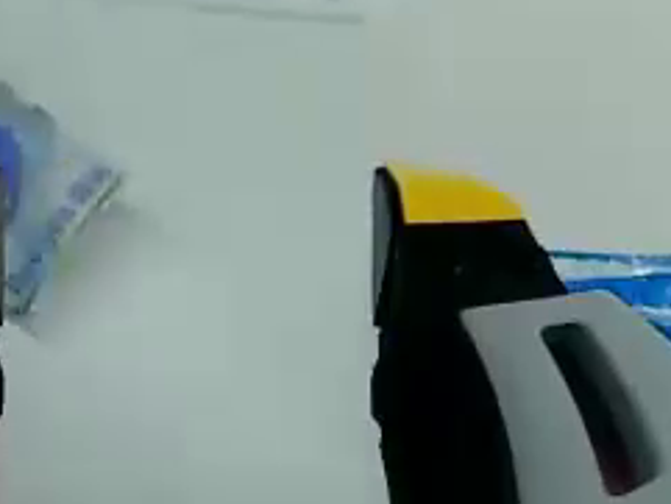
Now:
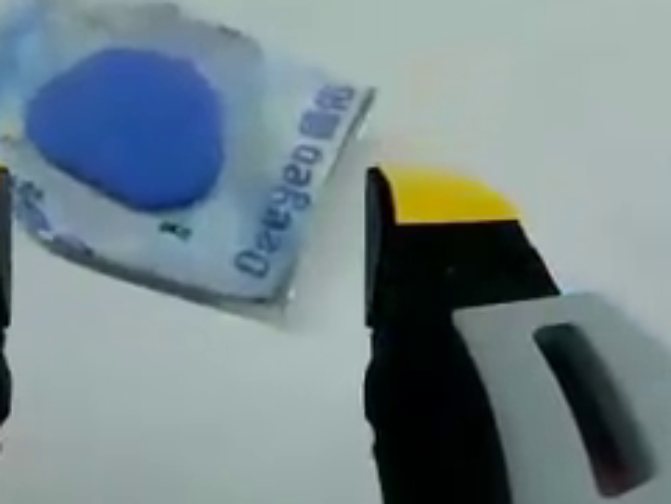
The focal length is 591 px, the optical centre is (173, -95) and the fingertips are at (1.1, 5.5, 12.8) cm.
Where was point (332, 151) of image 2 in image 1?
[82, 214]
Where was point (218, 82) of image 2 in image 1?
[27, 149]
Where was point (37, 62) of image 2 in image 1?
out of view
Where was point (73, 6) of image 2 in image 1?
out of view
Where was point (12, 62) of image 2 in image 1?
out of view
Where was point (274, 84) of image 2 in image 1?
[58, 158]
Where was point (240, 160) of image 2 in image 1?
[25, 210]
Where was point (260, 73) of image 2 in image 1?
[51, 148]
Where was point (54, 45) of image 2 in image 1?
out of view
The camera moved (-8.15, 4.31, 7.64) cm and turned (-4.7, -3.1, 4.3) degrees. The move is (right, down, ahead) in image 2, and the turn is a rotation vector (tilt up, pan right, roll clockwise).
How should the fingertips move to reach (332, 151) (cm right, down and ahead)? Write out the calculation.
Same point in image 1: (82, 214)
Lens distortion: too large to triangulate
Depth by eye ~ 20.6 cm
Right of the camera ~ 6.1 cm
Down from the camera ~ 9.4 cm
Offset = (right, down, depth) - fingertips = (6.1, 9.4, 20.6) - (1.1, 5.5, 12.8) = (5.0, 3.9, 7.8) cm
Between the fingers? no
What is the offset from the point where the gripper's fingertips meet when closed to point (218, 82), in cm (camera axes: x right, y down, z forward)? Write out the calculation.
Same point in image 1: (27, 149)
Lens distortion: too large to triangulate
Depth by eye ~ 26.0 cm
Right of the camera ~ 2.1 cm
Down from the camera ~ 8.1 cm
Offset = (right, down, depth) - fingertips = (2.1, 8.1, 26.0) - (1.1, 5.5, 12.8) = (1.0, 2.6, 13.2) cm
Between the fingers? no
